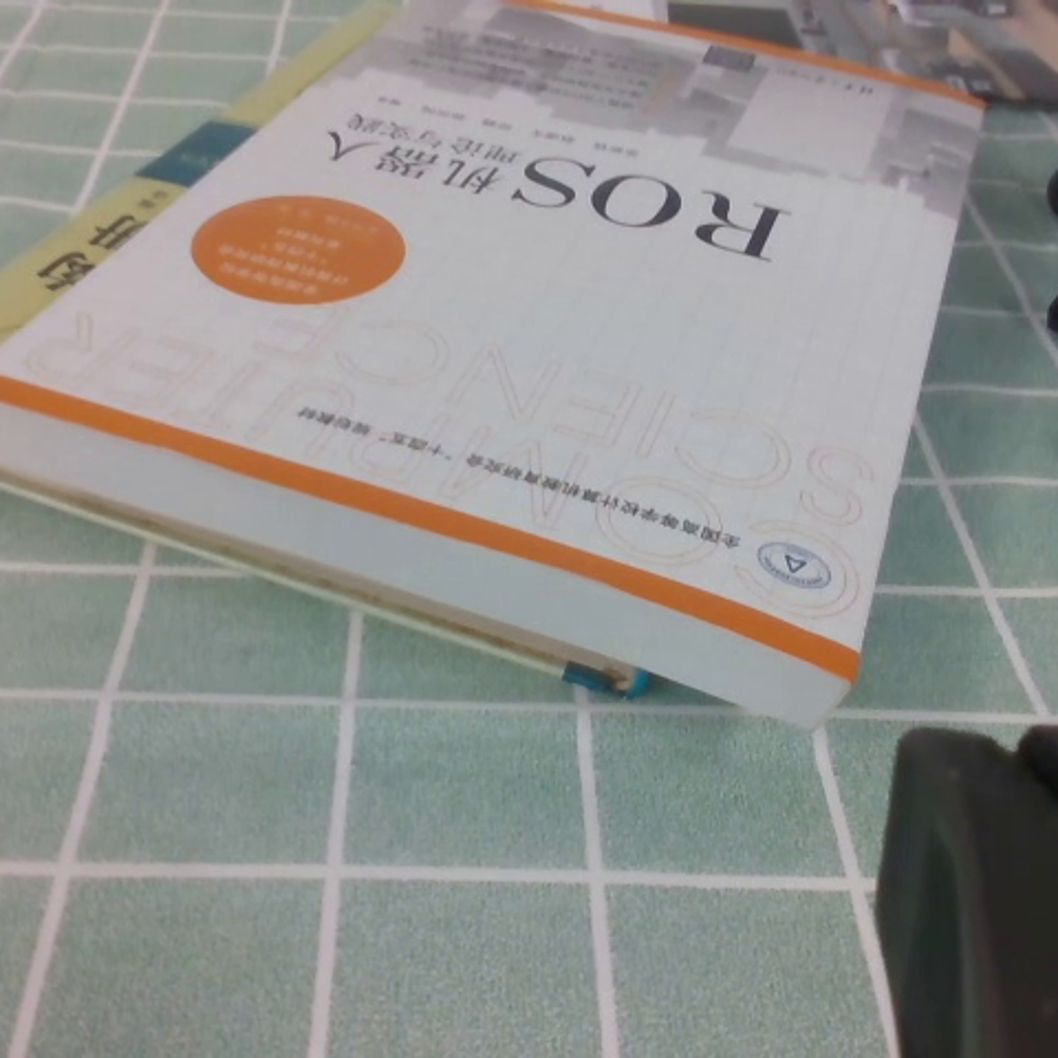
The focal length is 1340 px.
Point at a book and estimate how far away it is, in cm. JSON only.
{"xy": [459, 355], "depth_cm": 30.2}
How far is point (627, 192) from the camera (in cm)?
36.9
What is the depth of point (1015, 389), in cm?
35.8
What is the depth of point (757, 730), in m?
0.265
